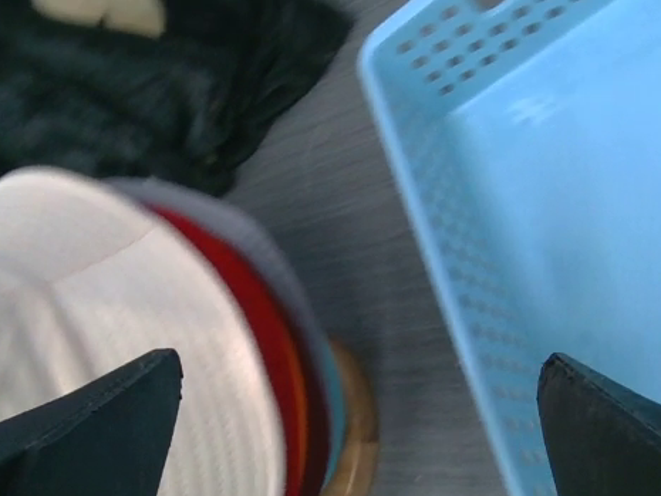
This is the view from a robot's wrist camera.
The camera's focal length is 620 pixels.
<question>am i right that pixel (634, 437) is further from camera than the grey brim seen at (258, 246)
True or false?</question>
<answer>false</answer>
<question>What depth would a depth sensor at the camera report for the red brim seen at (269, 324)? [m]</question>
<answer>0.290 meters</answer>
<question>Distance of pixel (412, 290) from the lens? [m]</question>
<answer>0.385 meters</answer>
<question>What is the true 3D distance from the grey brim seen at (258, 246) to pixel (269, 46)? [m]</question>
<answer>0.213 meters</answer>
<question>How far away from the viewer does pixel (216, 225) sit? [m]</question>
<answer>0.321 meters</answer>
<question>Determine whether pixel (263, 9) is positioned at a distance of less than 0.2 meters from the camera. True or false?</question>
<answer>false</answer>
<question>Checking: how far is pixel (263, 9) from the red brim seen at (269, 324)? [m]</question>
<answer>0.293 meters</answer>
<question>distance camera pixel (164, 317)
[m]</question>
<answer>0.233 meters</answer>
